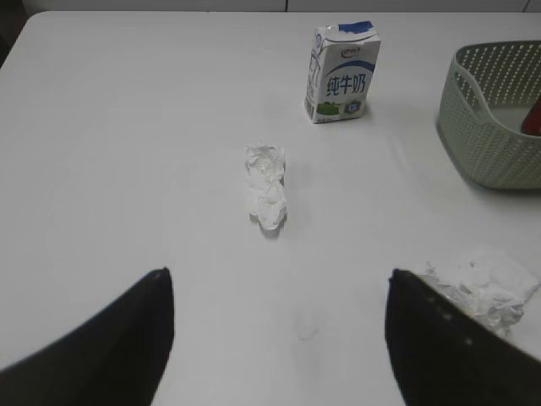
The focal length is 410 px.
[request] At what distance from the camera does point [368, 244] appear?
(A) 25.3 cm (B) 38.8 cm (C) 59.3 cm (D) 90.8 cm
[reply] B
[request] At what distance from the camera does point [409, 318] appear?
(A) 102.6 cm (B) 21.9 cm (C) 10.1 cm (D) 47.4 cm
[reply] C
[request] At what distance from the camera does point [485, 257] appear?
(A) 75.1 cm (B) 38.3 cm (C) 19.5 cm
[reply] B
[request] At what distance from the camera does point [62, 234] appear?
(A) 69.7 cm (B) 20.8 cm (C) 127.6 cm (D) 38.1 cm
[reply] D
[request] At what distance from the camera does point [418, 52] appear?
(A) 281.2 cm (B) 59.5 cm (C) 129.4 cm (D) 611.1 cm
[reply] B
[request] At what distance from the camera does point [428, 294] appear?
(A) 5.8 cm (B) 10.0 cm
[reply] B
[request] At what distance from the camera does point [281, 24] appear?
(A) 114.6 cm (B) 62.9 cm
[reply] B
